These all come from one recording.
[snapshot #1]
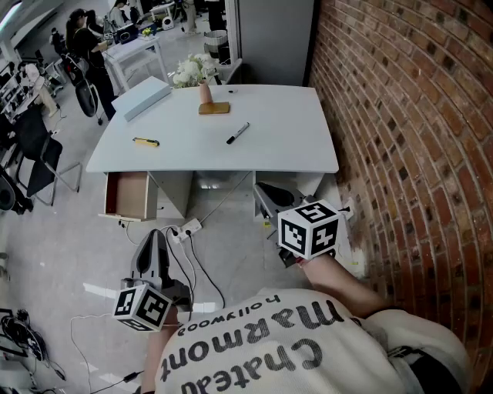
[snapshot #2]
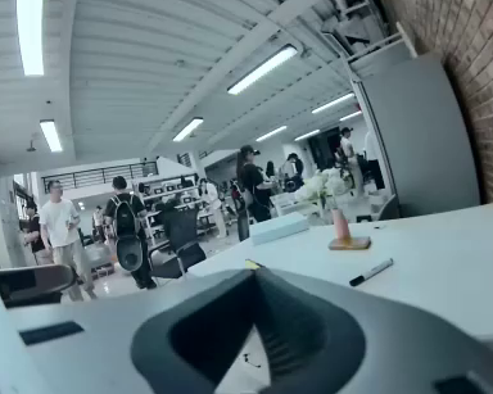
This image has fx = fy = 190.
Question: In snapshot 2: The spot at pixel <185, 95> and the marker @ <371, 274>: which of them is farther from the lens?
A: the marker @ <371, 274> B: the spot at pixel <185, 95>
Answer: B

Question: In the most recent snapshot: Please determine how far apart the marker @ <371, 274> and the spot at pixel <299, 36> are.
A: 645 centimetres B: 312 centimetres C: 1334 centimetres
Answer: B

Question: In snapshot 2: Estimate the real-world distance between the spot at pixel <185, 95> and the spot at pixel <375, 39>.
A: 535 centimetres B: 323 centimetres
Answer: B

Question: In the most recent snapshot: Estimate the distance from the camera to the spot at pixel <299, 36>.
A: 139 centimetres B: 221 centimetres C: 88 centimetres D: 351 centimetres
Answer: B

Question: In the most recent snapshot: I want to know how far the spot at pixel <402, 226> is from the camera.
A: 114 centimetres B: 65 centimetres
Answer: B

